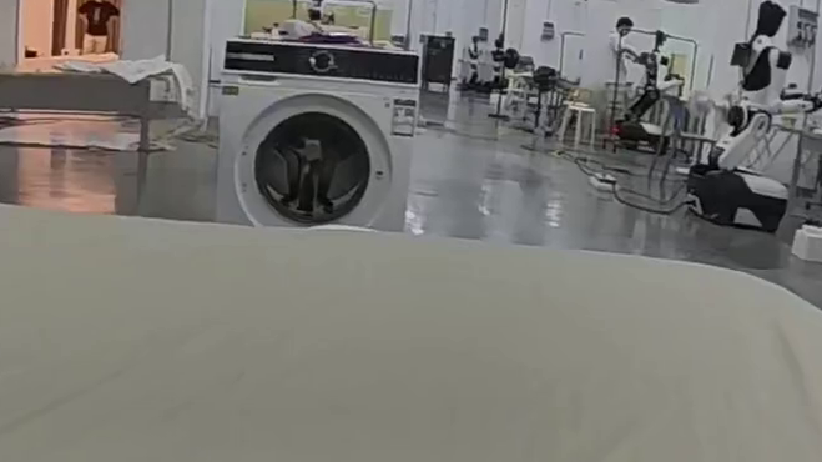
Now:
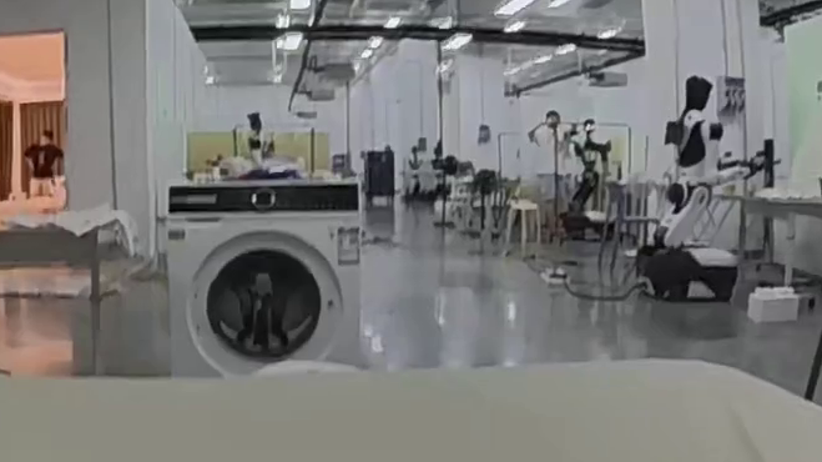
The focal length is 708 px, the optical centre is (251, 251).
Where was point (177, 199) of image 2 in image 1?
[233, 55]
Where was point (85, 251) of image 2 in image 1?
[136, 105]
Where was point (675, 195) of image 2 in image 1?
[734, 118]
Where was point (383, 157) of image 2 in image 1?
[443, 44]
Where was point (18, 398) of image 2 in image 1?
[58, 231]
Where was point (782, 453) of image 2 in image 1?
out of view
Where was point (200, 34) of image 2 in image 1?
out of view
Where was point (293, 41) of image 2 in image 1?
out of view
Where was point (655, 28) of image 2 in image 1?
out of view
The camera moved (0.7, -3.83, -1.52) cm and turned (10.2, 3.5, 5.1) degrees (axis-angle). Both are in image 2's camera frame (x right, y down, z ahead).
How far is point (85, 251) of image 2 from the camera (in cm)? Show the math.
Match in image 1: (136, 105)
Lens distortion: small
Without the rotation = (136, 105) rotated by (-10.2, -3.5, -5.1) degrees = (87, 245)
Parallax in y = 245 - 251 = -6 px, too small to triangulate
Depth ≈ 206.7 cm
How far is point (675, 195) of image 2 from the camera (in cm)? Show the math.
Match in image 1: (734, 118)
Lens distortion: too large to triangulate
Depth ≈ 446.1 cm
